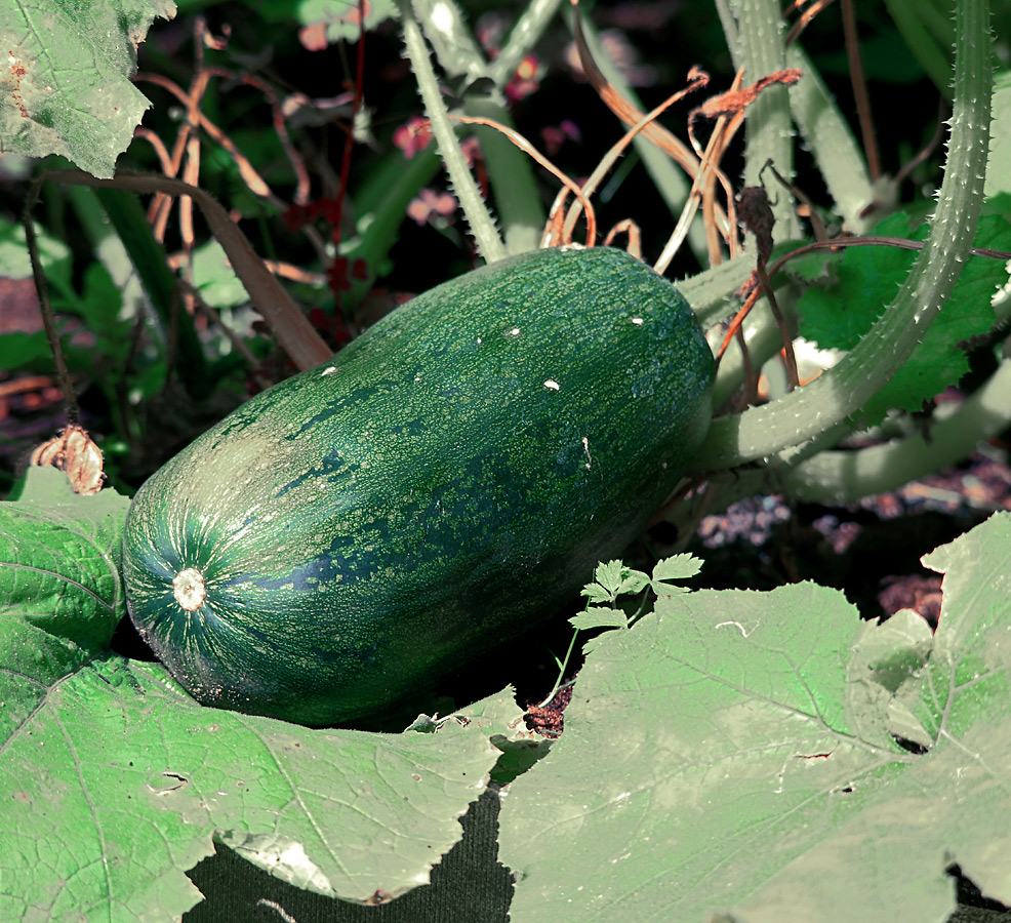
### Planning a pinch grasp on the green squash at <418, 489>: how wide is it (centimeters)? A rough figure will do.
About 14 cm.

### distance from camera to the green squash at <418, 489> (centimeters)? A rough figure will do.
About 70 cm.

